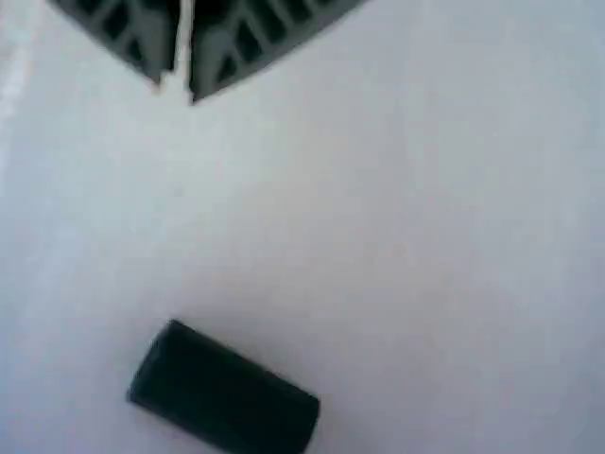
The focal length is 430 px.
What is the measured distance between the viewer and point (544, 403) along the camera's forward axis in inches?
8.42

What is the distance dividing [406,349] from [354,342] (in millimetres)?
27

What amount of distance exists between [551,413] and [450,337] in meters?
0.06

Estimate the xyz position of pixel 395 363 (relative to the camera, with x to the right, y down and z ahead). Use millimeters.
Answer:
(51, 74, 222)

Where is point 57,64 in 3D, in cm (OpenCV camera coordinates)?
(-12.8, -8.3, 23.0)

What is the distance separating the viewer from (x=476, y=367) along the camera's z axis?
0.710 ft

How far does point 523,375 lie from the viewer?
0.702ft

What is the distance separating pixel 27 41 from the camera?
0.23m

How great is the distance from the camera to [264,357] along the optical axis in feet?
0.76

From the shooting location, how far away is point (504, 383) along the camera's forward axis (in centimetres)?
21.6

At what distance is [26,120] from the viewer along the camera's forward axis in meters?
0.24

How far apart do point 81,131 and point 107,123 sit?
0.051 feet

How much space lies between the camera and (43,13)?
228mm

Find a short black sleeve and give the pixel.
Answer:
(222,388)

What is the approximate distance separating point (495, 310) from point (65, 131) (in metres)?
0.24
